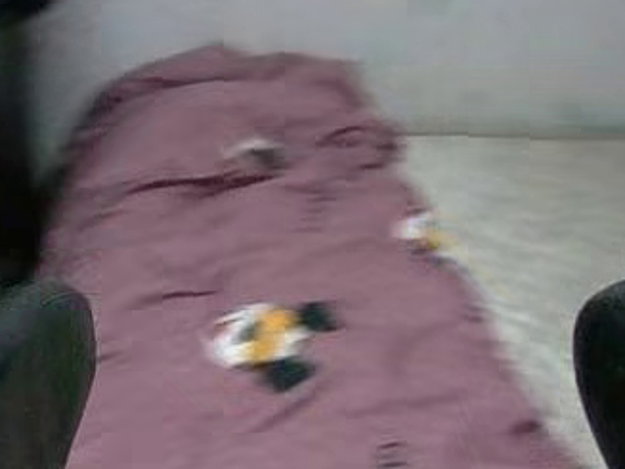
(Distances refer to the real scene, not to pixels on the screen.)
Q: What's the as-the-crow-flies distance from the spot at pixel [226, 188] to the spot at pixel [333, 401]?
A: 44.6 centimetres.
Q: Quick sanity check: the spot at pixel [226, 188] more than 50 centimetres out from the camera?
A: Yep.
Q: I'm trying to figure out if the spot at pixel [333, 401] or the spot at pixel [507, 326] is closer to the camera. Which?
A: The spot at pixel [333, 401].
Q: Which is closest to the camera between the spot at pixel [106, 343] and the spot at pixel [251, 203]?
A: The spot at pixel [106, 343].
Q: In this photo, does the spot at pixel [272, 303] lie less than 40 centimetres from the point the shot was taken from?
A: Nope.
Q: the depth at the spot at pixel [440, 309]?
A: 83.4 centimetres.
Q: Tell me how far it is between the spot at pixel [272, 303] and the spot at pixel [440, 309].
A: 18.0 centimetres.
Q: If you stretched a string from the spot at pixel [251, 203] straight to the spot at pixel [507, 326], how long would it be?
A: 36.8 centimetres.
